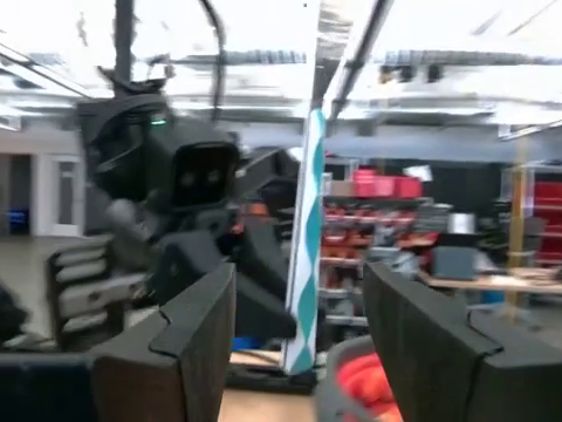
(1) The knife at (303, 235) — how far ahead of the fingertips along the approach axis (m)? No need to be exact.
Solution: 0.07
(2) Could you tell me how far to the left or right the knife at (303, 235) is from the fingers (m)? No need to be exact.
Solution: right by 0.01
